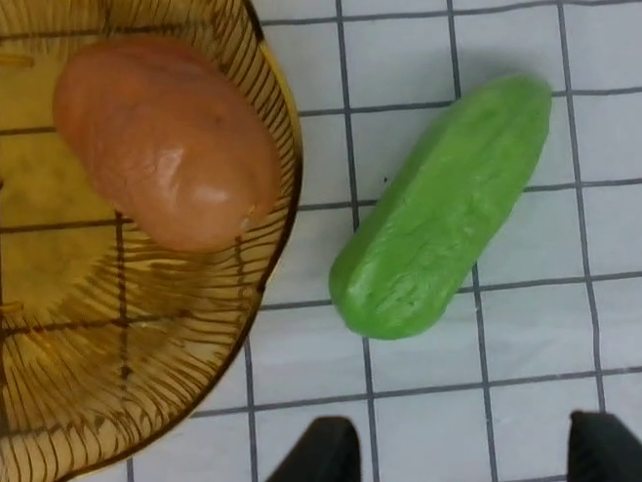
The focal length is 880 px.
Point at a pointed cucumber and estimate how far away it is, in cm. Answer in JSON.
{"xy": [401, 266], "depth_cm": 32.5}
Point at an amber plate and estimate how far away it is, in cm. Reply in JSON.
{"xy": [15, 340], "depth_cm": 35.1}
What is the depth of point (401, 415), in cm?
36.1
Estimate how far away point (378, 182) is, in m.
0.373
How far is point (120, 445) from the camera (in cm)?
32.1
